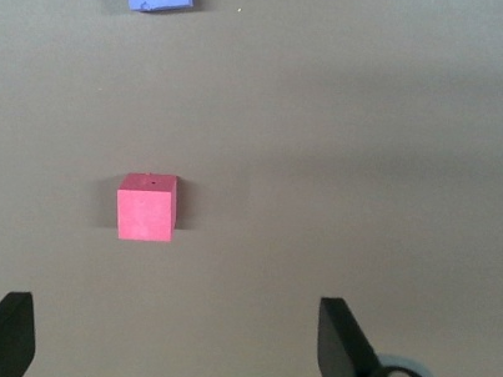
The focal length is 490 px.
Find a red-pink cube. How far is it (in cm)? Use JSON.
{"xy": [146, 195], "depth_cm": 53.2}
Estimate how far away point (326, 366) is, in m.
0.14
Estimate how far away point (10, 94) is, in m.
0.57
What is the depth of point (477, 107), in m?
0.56
